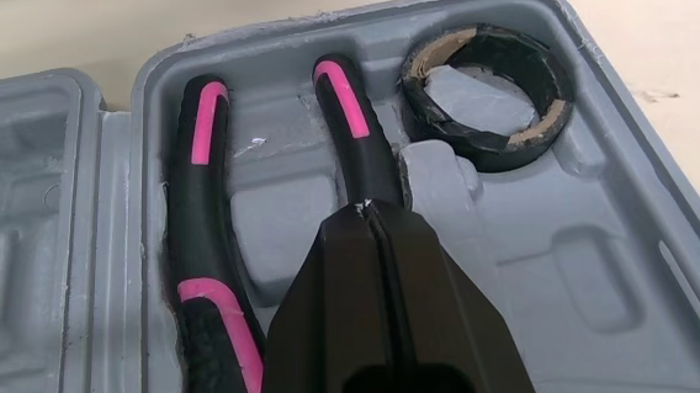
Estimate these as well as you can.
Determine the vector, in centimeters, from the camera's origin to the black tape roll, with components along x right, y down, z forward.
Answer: [5.3, -3.2, 13.4]
